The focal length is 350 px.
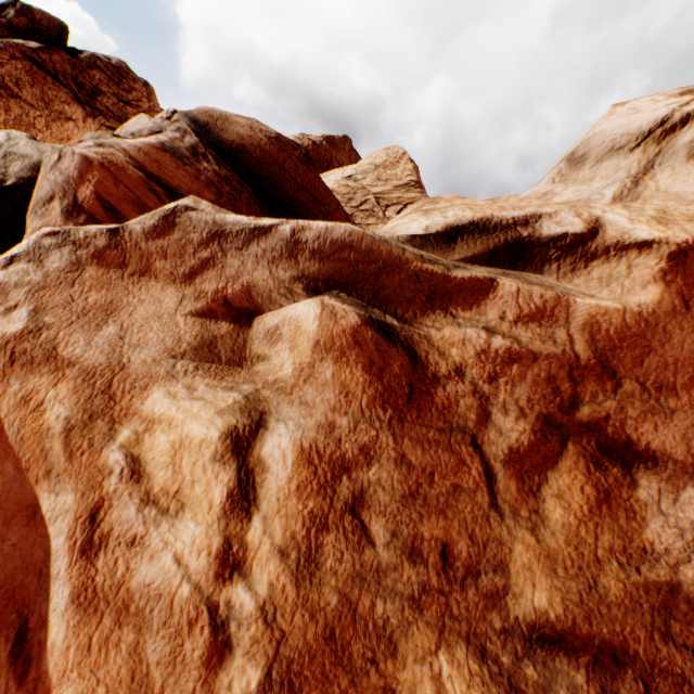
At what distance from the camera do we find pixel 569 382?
3488 mm

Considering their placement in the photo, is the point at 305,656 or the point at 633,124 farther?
the point at 633,124

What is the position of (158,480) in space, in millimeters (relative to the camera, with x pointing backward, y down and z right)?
(-3389, 1308, -1837)

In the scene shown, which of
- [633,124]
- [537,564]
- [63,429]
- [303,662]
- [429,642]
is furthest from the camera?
[633,124]

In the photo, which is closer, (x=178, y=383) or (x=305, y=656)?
(x=305, y=656)

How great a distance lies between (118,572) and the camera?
10.1 feet

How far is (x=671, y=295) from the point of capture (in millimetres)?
3246

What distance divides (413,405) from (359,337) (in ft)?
2.91

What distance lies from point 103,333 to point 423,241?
13.6ft

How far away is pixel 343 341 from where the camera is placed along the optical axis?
363cm

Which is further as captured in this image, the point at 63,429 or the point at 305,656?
the point at 63,429

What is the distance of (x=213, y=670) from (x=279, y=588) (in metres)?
0.76

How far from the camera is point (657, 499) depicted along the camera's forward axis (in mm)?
3279

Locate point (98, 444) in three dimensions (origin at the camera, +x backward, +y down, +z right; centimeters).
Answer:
(-356, 100, -256)

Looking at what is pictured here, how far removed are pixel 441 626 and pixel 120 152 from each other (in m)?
10.8

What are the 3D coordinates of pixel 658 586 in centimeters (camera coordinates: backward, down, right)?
(-313, 215, 281)

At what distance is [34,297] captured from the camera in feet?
14.0

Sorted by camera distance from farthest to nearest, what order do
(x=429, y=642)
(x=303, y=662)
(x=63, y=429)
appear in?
1. (x=63, y=429)
2. (x=429, y=642)
3. (x=303, y=662)

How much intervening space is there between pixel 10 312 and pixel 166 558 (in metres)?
3.50

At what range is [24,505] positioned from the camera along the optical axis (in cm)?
343

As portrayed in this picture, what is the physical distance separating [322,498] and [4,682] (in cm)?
295

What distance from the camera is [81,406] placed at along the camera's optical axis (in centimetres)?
372

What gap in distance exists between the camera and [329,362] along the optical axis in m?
3.60
